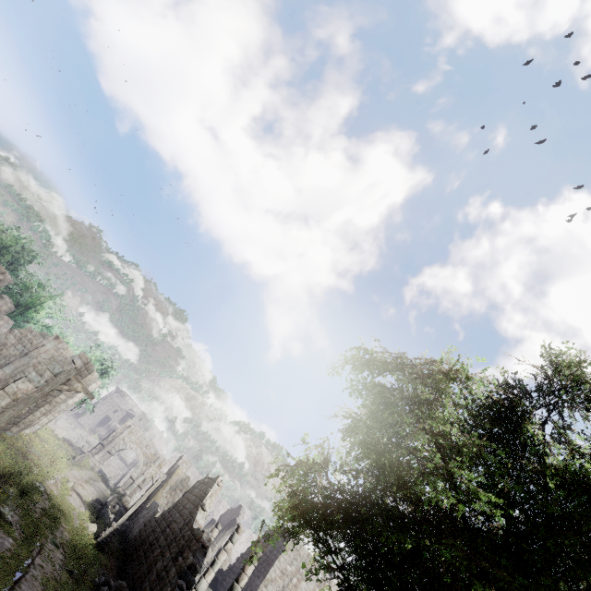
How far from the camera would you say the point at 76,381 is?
468 inches

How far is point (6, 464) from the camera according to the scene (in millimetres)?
15016

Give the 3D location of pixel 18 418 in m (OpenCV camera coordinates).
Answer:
(-17.67, 7.87, 18.88)

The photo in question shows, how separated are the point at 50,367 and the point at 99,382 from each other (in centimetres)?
1205

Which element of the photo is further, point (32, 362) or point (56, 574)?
point (32, 362)

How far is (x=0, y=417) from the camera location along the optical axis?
10492mm

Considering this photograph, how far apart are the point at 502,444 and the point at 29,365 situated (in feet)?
108

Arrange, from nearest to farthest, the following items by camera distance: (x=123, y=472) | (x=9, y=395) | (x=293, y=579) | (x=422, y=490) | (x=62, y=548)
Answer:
(x=422, y=490) < (x=62, y=548) < (x=9, y=395) < (x=293, y=579) < (x=123, y=472)

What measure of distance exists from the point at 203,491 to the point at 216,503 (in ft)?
187

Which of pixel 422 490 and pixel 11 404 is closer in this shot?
pixel 422 490

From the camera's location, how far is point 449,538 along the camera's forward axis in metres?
5.04

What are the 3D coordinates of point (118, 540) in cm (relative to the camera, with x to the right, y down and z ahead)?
(-1297, 1798, 2167)

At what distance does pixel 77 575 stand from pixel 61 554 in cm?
187

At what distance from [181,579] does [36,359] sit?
22474 millimetres

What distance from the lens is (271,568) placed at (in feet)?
77.3

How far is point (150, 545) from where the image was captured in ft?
59.9

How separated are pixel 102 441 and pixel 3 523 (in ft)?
99.6

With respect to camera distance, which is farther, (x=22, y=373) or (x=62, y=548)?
(x=22, y=373)

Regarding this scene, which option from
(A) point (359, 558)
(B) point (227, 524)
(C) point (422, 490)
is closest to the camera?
(C) point (422, 490)

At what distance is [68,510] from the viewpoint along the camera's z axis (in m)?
17.7

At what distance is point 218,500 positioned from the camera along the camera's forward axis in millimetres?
65125

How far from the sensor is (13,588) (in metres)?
9.03

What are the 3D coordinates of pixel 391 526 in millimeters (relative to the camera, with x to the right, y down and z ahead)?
(1734, 4156, 5309)
